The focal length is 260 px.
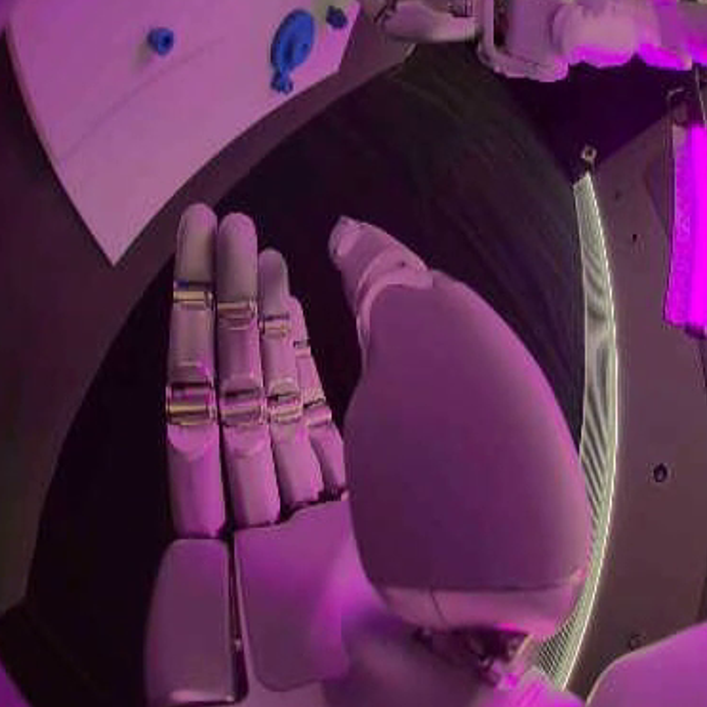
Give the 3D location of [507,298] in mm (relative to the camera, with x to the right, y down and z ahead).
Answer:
(624, -179, 920)

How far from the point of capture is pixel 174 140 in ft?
0.533

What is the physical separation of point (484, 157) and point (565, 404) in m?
1.088

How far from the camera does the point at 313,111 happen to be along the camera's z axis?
0.387m

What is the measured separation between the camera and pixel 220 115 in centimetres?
19.4

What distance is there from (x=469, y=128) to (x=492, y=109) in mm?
590

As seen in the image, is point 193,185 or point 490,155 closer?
point 193,185

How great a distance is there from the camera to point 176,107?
14.1cm

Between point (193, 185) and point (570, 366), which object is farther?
point (570, 366)

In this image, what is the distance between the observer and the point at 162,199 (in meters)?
0.194

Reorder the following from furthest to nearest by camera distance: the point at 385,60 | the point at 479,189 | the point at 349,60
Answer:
the point at 479,189 → the point at 385,60 → the point at 349,60

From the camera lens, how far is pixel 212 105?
176 mm

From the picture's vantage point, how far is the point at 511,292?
0.931 m

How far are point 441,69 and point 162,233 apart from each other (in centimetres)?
183.1

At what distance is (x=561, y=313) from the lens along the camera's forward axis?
1.121 meters

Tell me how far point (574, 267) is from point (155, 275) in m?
2.124

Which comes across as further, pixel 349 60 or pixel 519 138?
pixel 519 138

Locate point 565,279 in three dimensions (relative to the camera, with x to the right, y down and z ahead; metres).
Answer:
(1.299, -0.366, 1.233)

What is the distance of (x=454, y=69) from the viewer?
1286mm

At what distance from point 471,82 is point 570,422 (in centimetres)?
188.6

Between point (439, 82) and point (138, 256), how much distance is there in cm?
166.5

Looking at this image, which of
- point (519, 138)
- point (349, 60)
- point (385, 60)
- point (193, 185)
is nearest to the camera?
point (193, 185)

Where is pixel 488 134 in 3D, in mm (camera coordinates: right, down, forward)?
(804, -1059, 1200)
